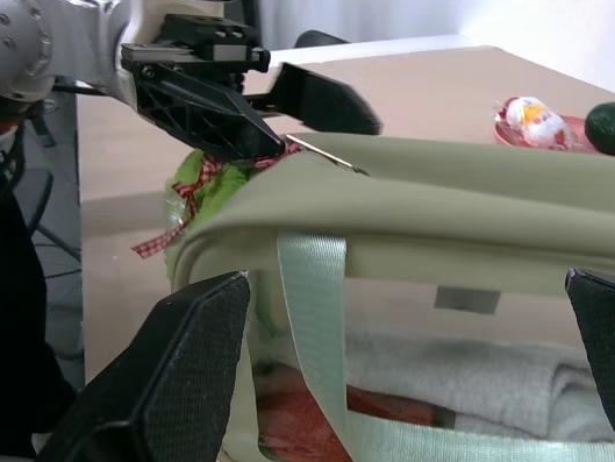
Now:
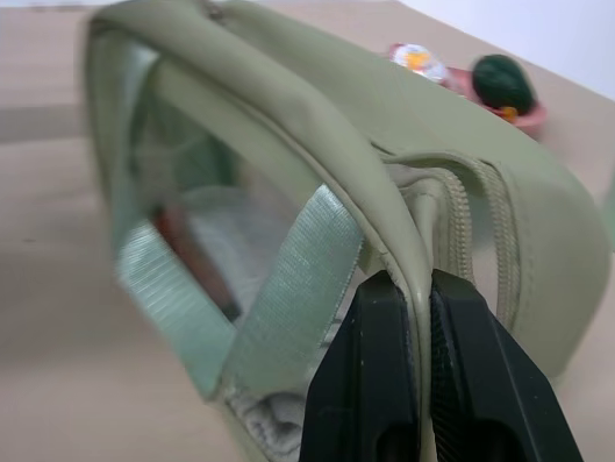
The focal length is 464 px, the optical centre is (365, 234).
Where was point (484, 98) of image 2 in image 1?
[599, 146]
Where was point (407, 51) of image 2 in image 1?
[522, 105]
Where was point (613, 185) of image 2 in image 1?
out of view
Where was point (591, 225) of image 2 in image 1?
out of view
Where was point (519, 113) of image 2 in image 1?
out of view
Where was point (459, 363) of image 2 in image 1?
on the gripper
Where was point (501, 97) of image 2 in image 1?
out of view
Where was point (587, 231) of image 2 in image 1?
out of view
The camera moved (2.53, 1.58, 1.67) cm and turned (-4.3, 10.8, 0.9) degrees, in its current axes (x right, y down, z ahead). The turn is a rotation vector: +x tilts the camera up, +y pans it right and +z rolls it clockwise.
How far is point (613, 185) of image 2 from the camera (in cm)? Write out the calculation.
Same point in image 1: out of view, so can't triangulate
Estimated depth ≈ 36.7 cm
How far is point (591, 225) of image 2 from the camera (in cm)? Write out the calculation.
Same point in image 1: out of view, so can't triangulate
Estimated depth ≈ 12.6 cm
